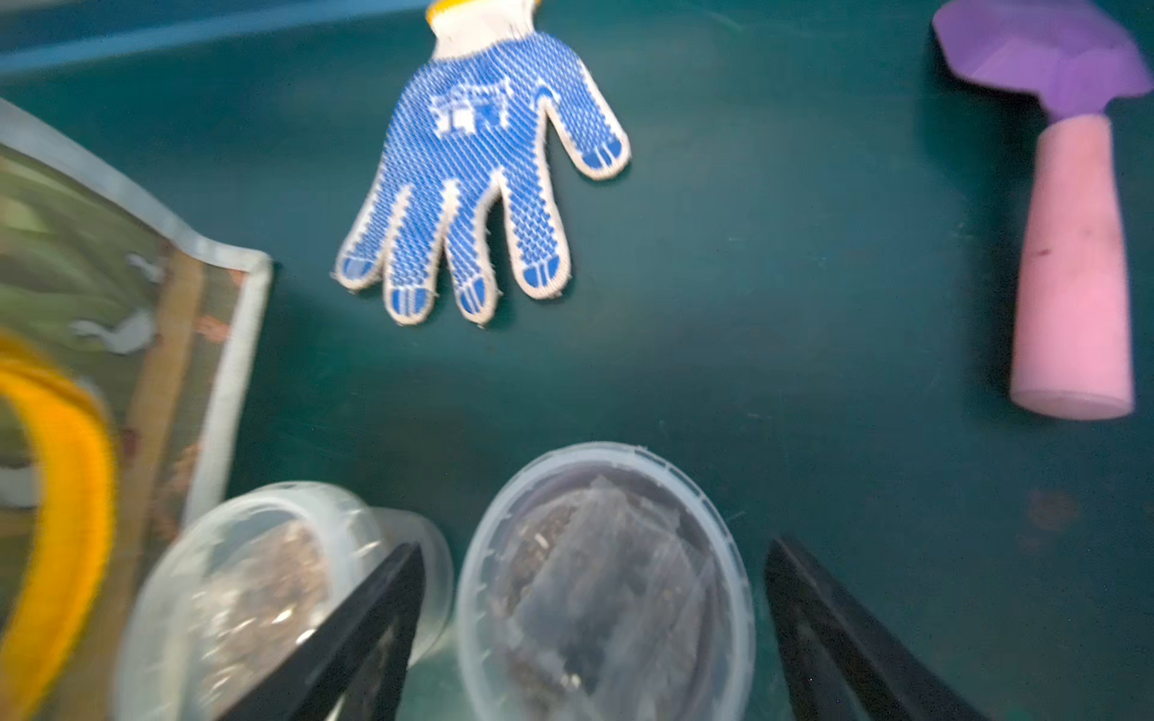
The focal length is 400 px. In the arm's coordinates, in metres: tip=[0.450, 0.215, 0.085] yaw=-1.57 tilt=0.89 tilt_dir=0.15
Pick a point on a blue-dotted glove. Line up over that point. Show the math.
Blue-dotted glove: pixel (499, 79)
Spot straight below the gripper: (620, 564)
Error right in the image ≈ -0.063 m
Error up in the image ≈ 0.246 m
Image right, in the arm's axes = (cos(yaw), sin(yaw)) = (cos(-1.57), sin(-1.57)) = (0.001, -1.000)
Image up, in the arm's axes = (-sin(yaw), cos(yaw)) = (1.000, 0.001)
Move = error right · image right + error up · image up = -0.063 · (0.001, -1.000) + 0.246 · (1.000, 0.001) = (0.246, 0.063) m
Goal = tip + move = (0.450, 0.215) + (0.246, 0.063) = (0.696, 0.278) m
Length of the move = √(0.246² + 0.063²) = 0.254 m
Lined up before moving (within 0.02 m)? 0.254 ≥ 0.02, so no
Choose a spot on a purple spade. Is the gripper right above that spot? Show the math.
Purple spade: pixel (1052, 48)
Spot straight below the gripper: (620, 564)
Error right in the image ≈ 0.196 m
Error up in the image ≈ 0.189 m
Image right, in the arm's axes = (cos(yaw), sin(yaw)) = (cos(-1.57), sin(-1.57)) = (0.001, -1.000)
Image up, in the arm's axes = (-sin(yaw), cos(yaw)) = (1.000, 0.001)
Move = error right · image right + error up · image up = 0.196 · (0.001, -1.000) + 0.189 · (1.000, 0.001) = (0.189, -0.196) m
Goal = tip + move = (0.450, 0.215) + (0.189, -0.196) = (0.639, 0.019) m
Length of the move = √(0.189² + (-0.196)²) = 0.272 m
Lined up (within 0.02 m)? 0.272 ≥ 0.02, so no
